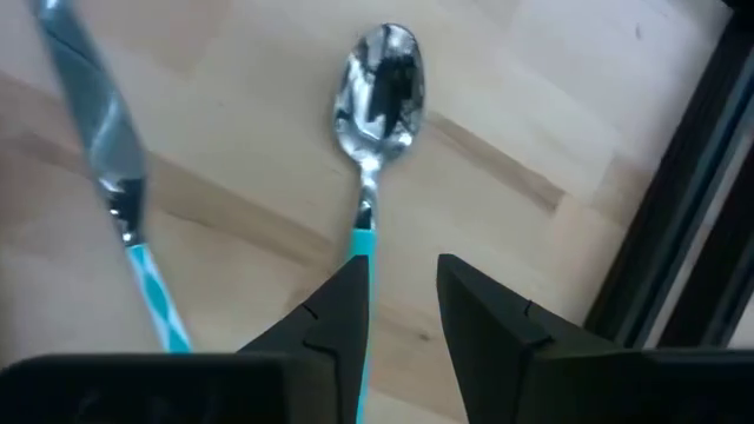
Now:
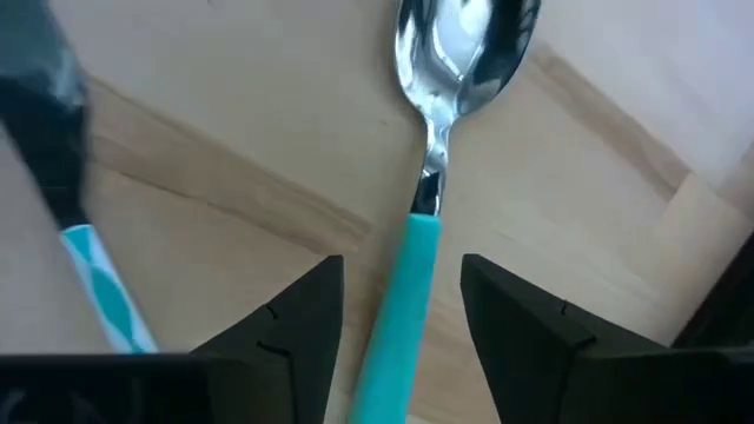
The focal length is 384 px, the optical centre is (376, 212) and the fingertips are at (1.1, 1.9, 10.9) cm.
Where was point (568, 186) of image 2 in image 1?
[470, 207]
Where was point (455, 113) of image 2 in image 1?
[379, 161]
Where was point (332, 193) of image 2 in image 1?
[298, 217]
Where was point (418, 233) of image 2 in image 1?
[361, 242]
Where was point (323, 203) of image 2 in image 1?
[292, 224]
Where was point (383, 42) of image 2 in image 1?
[327, 120]
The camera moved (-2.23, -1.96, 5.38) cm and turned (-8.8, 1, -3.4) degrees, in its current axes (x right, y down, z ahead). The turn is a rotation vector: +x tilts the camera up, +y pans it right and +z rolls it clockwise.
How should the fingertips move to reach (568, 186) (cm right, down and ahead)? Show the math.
Same point in image 1: (470, 207)
Lens distortion: small
With the camera's turn undone = (470, 207) rotated by (8.8, -1, 3.4) degrees = (466, 153)
Shift in x = 466 − 568 = -102 px
Pixels from centre = 466 − 376 = 90 px
Depth = (focal length × move right − pixels from centre × move ahead) / shift = (384 × (-2.23) − 90 × 5.38) / (-102) = (-856.32 − 484.2) / (-102) = -1340.52 / (-102) = 13.1 cm
Right of the camera = (x − centre x) × depth / focal length = (568 − 376) × 13.1 / 384 = 6.5 cm
Down from the camera = (y − centre y) × depth / focal length = (186 − 212) × 13.1 / 384 = -0.9 cm
Offset = (right, down, depth) − fingertips = (6.5, -0.9, 13.1) − (1.1, 1.9, 10.9) = (5.4, -2.8, 2.2) cm
Would the fingertips close on that exact spot? no
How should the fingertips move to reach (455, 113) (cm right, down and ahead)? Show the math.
Same point in image 1: (379, 161)
Lens distortion: small
With the camera's turn undone = (379, 161) rotated by (8.8, -1, 3.4) degrees = (377, 99)
Shift in x = 377 − 455 = -78 px
Pixels from centre = 377 − 376 = 1 px
Depth = (focal length × move right − pixels from centre × move ahead) / shift = (384 × (-2.23) − 1 × 5.38) / (-78) = (-856.32 − 5.38) / (-78) = -861.7 / (-78) = 11.0 cm
Right of the camera = (x − centre x) × depth / focal length = (455 − 376) × 11.0 / 384 = 2.3 cm
Down from the camera = (y − centre y) × depth / focal length = (113 − 212) × 11.0 / 384 = -2.8 cm
Offset = (right, down, depth) − fingertips = (2.3, -2.8, 11.0) − (1.1, 1.9, 10.9) = (1.2, -4.7, 0.1) cm
Would the fingertips close on that exact spot? no
